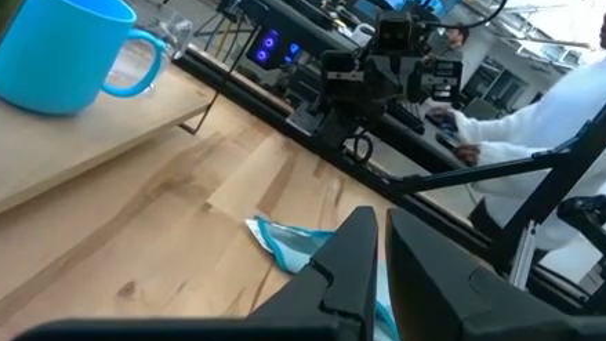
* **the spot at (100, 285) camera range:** 33 centimetres
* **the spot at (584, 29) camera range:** 463 centimetres
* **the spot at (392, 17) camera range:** 59 centimetres
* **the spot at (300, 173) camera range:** 70 centimetres
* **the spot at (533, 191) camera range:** 83 centimetres
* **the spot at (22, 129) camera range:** 34 centimetres
